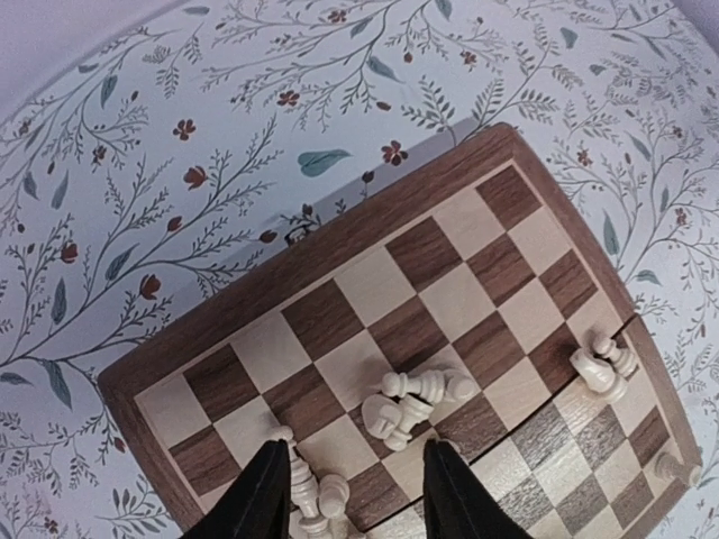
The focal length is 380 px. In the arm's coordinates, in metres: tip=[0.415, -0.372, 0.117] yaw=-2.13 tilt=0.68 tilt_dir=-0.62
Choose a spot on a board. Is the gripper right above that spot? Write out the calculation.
Board: at (467, 268)
Going straight down, the gripper lands at: (349, 412)
Offset right in the picture ≈ 0.061 m
Offset up in the picture ≈ 0.071 m
Picture right, in the arm's axes = (cos(yaw), sin(yaw)) = (cos(-2.13), sin(-2.13)) = (-0.531, -0.848)
Picture up, in the arm's axes = (-sin(yaw), cos(yaw)) = (0.848, -0.531)
Move = offset right × picture right + offset up × picture up = 0.061 × (-0.531, -0.848) + 0.071 × (0.848, -0.531) = (0.028, -0.089) m
New position = tip + move = (0.415, -0.372) + (0.028, -0.089) = (0.443, -0.461) m
Distance to move = √(0.028² + (-0.089)²) = 0.093 m
Lined up (within 0.02 m)? 0.093 ≥ 0.02, so no
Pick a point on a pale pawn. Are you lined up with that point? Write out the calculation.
Pale pawn: at (622, 358)
Going straight down, the gripper lands at: (349, 412)
Offset right in the picture ≈ 0.148 m
Offset up in the picture ≈ 0.018 m
Picture right, in the arm's axes = (cos(yaw), sin(yaw)) = (cos(-2.13), sin(-2.13)) = (-0.531, -0.848)
Picture up, in the arm's axes = (-sin(yaw), cos(yaw)) = (0.848, -0.531)
Move = offset right × picture right + offset up × picture up = 0.148 × (-0.531, -0.848) + 0.018 × (0.848, -0.531) = (-0.063, -0.135) m
New position = tip + move = (0.415, -0.372) + (-0.063, -0.135) = (0.352, -0.507) m
Distance to move = √((-0.063)² + (-0.135)²) = 0.149 m
Lined up (within 0.02 m)? 0.149 ≥ 0.02, so no
